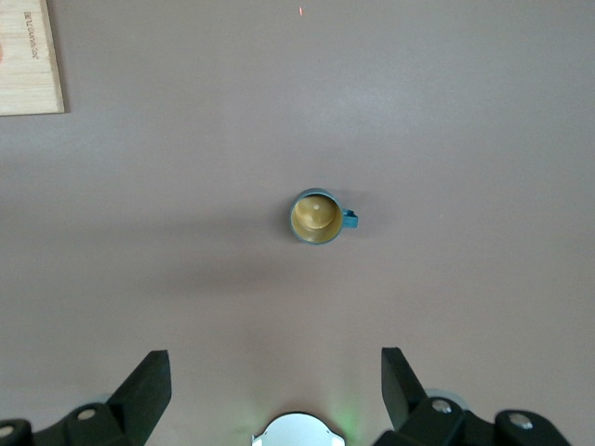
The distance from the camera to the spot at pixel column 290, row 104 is 61 centimeters.
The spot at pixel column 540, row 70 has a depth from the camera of 58 centimeters.
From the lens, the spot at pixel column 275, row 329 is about 69 centimeters away.
